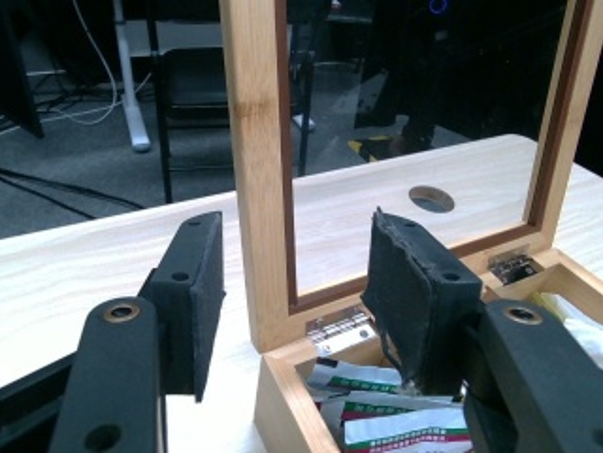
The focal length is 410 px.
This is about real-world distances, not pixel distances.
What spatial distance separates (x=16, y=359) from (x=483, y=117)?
13.00 inches

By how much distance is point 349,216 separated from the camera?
8.37 inches

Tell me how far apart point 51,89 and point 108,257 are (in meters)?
1.962

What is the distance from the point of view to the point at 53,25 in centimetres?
164.8

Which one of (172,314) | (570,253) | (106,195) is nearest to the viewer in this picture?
(172,314)

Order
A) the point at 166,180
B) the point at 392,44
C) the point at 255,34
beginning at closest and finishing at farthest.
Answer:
1. the point at 255,34
2. the point at 392,44
3. the point at 166,180

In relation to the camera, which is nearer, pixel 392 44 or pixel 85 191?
pixel 392 44

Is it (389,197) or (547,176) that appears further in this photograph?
(547,176)

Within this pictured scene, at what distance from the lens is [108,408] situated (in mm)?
49

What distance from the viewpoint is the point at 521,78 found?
244 millimetres

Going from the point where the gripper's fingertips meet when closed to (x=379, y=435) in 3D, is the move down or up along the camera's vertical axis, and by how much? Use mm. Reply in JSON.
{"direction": "down", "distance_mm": 81}

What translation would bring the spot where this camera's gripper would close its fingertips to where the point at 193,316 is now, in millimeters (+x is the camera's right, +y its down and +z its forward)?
(-19, 9, -40)

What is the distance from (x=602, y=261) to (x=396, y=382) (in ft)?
1.094

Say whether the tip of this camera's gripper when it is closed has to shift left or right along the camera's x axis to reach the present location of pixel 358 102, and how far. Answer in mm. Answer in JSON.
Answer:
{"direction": "right", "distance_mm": 27}

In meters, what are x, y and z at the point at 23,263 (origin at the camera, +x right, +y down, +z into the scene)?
(-0.230, 0.031, 0.318)

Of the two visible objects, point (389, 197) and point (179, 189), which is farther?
point (179, 189)

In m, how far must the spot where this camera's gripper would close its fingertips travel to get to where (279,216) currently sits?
0.074

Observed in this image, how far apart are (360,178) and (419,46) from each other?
0.068 metres

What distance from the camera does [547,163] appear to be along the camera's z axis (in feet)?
0.903

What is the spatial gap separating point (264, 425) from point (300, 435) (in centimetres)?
5.9

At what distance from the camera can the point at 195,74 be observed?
1.173 meters

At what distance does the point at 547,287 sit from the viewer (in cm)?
30.0

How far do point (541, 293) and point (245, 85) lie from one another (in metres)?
0.257

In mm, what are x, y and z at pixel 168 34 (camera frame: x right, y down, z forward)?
(-436, -628, 1302)

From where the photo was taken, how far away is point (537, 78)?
251 mm

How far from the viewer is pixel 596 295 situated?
0.911 feet

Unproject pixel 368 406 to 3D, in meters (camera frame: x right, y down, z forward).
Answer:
(0.031, 0.084, 0.194)
